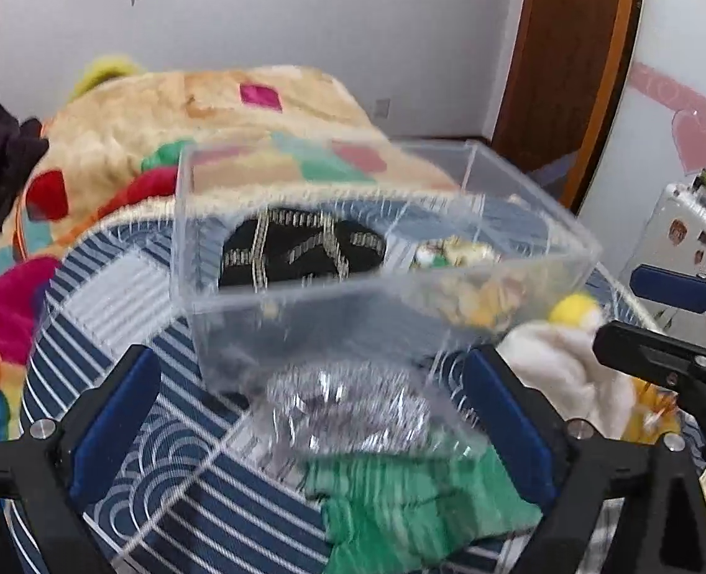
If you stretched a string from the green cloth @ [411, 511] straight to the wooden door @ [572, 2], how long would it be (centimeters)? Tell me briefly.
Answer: Around 224.8 centimeters, point to point.
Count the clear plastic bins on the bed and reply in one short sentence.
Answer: There is one clear plastic bin.
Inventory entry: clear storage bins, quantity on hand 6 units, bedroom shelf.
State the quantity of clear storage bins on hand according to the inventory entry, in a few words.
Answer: 6 units
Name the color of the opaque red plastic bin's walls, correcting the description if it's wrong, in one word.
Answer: Clear
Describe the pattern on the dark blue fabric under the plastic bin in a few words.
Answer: White stripes and concentric arcs
